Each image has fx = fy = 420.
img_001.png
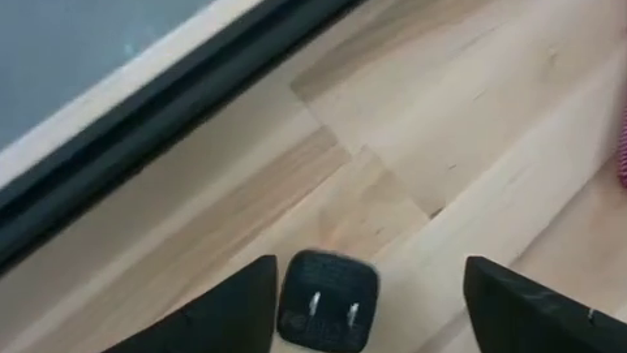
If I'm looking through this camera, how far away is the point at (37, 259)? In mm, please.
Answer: 170
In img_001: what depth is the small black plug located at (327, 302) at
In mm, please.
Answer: 134
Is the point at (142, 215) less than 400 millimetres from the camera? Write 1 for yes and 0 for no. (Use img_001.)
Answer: 1
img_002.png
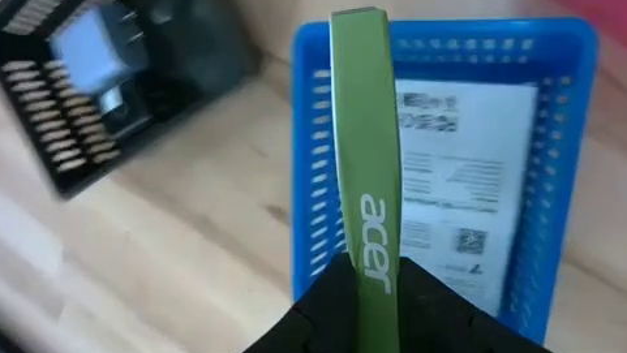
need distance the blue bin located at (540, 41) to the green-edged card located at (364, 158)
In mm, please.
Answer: 98
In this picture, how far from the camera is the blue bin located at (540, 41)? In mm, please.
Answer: 149
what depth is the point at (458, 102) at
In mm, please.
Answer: 181
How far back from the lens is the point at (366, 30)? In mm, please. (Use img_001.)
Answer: 197
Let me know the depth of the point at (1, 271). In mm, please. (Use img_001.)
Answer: 168
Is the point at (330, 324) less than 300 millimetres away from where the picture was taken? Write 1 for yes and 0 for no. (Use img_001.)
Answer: 1
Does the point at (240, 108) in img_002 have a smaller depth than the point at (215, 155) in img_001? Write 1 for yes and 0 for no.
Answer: 0
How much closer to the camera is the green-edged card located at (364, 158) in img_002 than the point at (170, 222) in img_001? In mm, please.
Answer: 80
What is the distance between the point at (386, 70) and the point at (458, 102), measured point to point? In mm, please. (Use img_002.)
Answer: 92
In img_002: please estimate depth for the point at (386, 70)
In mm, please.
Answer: 101
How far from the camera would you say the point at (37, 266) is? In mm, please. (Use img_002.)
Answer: 373
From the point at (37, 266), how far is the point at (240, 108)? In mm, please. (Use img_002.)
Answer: 255
